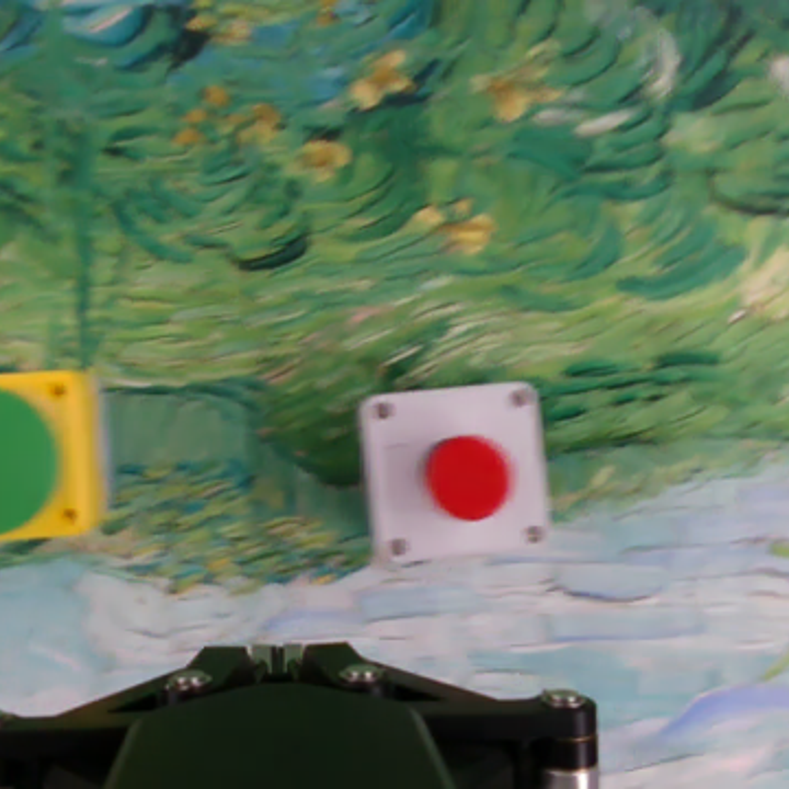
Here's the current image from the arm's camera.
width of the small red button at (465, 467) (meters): 0.033
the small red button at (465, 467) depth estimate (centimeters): 39.6
